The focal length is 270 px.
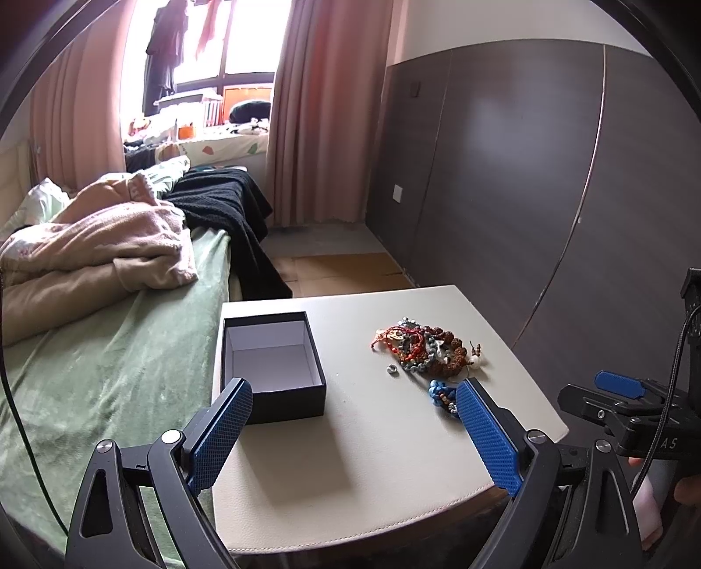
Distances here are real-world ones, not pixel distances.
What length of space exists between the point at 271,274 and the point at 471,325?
28.37 inches

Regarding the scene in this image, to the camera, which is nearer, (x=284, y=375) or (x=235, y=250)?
(x=284, y=375)

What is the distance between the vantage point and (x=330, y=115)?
4.297 ft

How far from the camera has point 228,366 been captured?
11.03 inches

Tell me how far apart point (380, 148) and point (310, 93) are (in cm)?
57.6

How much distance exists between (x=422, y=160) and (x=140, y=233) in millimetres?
1184

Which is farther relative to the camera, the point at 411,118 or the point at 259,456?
the point at 411,118

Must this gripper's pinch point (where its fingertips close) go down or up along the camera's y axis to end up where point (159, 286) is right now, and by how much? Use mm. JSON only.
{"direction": "up", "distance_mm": 67}

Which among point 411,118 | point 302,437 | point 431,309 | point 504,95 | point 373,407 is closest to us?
point 302,437

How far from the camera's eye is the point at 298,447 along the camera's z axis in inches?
9.76

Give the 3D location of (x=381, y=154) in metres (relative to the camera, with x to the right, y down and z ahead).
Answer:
(0.183, -0.949, 1.509)

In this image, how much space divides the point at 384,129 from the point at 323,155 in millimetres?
416

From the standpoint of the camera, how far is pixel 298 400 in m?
0.251

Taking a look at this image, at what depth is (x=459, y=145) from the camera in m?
0.869

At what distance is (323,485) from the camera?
217 mm

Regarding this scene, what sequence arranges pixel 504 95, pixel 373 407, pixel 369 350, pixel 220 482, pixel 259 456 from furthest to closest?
1. pixel 504 95
2. pixel 369 350
3. pixel 373 407
4. pixel 259 456
5. pixel 220 482

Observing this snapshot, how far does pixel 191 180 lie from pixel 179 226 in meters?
0.649

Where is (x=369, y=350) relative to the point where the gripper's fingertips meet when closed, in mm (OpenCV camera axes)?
(23, 29, 243)

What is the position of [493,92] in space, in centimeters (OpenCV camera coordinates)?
(49.3, -74.1, 62.3)

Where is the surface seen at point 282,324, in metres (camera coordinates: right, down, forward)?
(-0.088, 0.025, 0.330)

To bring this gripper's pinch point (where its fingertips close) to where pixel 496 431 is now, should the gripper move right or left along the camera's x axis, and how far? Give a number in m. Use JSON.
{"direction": "right", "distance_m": 0.048}

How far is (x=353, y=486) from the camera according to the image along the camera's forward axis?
22.0 cm

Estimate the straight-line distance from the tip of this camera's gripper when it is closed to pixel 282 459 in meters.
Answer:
0.174

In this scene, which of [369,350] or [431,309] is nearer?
[369,350]

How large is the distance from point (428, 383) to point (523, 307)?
0.573m

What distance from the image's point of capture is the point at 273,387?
300 millimetres

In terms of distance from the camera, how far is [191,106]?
1.152 m
